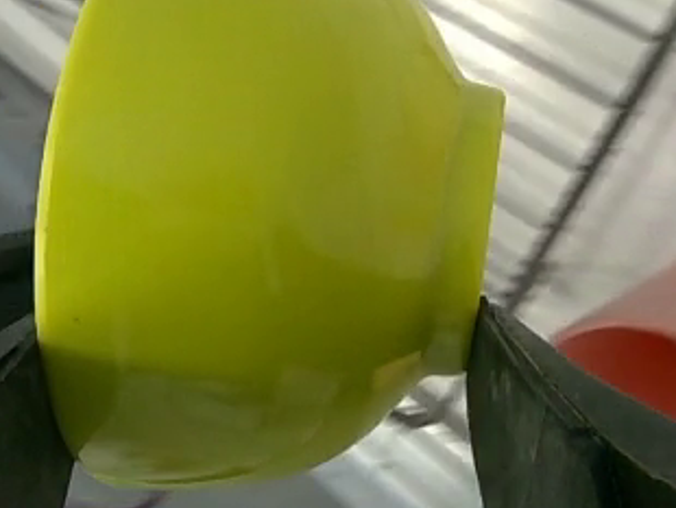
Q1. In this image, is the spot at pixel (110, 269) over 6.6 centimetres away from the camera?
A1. Yes.

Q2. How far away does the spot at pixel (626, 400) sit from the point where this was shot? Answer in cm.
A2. 10.2 centimetres.

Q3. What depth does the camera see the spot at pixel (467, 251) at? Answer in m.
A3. 0.131 metres.

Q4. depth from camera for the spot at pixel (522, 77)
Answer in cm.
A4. 38.2 centimetres.

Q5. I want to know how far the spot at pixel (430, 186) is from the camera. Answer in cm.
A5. 12.7 centimetres.

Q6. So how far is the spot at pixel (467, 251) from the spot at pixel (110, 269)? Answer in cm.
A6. 5.3 centimetres.

